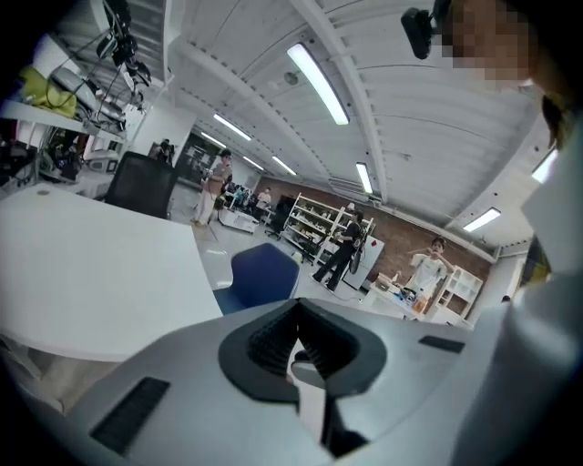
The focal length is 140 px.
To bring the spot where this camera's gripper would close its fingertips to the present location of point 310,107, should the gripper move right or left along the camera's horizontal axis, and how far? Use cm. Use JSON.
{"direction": "right", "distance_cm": 27.2}

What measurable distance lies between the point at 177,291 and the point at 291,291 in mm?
465

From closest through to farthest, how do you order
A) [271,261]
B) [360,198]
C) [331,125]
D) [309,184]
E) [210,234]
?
[271,261] < [331,125] < [210,234] < [360,198] < [309,184]

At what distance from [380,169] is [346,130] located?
1072 mm

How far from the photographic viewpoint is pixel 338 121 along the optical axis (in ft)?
5.137

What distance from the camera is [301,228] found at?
4840mm

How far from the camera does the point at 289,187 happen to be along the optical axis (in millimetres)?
5340

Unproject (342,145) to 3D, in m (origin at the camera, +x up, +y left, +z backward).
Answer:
(1.866, -1.025, -2.587)

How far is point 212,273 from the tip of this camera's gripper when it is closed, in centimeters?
180.3

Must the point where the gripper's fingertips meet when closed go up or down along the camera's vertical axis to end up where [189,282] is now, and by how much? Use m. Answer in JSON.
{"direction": "down", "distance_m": 0.085}

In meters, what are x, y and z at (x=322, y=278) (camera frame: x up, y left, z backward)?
(-1.017, -0.596, -2.843)

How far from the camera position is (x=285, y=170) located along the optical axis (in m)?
5.012

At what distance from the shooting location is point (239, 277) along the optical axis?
75.6cm

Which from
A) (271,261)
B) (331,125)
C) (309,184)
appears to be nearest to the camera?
(271,261)

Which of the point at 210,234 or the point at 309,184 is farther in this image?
the point at 309,184

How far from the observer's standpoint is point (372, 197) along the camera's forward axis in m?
3.863

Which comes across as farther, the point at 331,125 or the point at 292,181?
the point at 292,181

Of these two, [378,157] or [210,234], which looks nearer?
[378,157]

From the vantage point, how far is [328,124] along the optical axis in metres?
2.160

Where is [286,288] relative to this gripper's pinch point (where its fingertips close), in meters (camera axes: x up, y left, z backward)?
(-0.221, 0.045, -0.520)

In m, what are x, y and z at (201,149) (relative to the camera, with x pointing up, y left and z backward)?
(3.130, 3.512, -4.199)

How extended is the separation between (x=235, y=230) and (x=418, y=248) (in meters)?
5.103

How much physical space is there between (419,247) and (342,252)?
2.559 m

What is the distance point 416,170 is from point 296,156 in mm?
3400

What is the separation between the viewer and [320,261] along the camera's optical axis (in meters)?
4.057

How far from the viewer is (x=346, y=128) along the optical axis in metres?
2.055

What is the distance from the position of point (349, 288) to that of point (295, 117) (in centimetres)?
421.7
